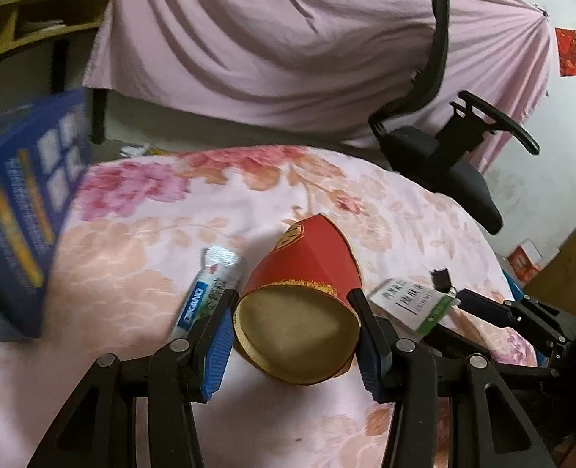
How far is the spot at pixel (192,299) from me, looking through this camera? 12 cm.
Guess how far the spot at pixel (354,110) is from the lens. 90 cm.
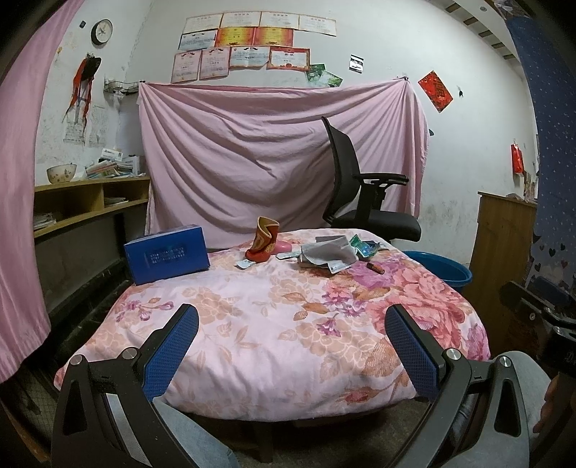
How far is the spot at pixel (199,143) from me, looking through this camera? 114 cm.
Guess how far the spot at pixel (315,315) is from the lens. 27 cm.
